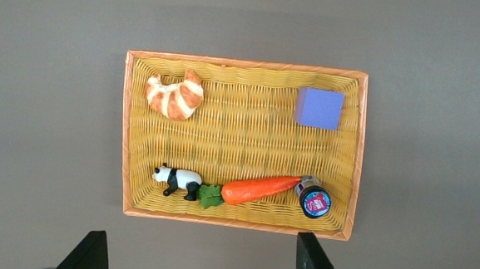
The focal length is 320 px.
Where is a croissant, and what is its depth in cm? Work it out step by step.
Position in the image: (175, 100)
Endpoints: (148, 101), (202, 91)
Size in pixels = √((202 - 148)² + (101 - 91)²) = 55 px
True size ≈ 9.5 cm
Distance from the camera = focal length · true size / size in pixels = 320 · 9.5 / 55 = 55.3 cm
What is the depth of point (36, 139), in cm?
62.6
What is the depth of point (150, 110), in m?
0.59
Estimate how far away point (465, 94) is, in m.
0.56
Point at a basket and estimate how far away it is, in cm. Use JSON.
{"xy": [242, 134], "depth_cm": 59.3}
